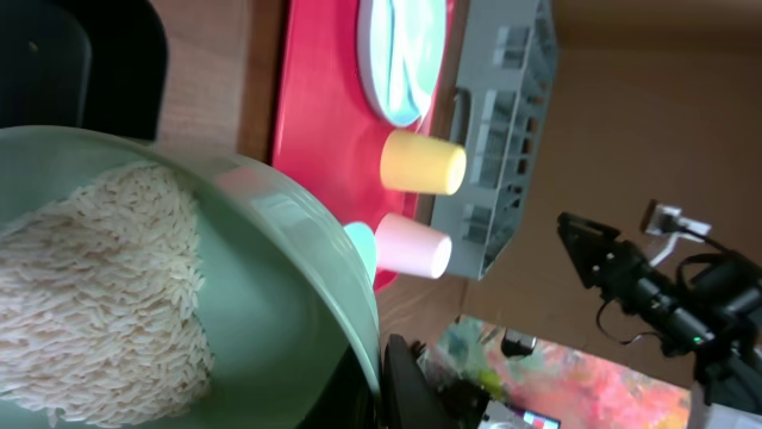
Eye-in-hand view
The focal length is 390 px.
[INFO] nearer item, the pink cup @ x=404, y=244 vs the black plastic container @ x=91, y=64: The black plastic container
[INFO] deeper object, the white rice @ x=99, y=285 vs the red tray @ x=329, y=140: The red tray
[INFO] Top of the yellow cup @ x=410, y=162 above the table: 8.8 cm
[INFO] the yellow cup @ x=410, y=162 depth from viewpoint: 43.2 cm
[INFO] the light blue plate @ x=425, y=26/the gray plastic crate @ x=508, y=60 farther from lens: The gray plastic crate
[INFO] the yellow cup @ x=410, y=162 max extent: 9.2 cm
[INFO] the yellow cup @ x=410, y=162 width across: 6.3 cm
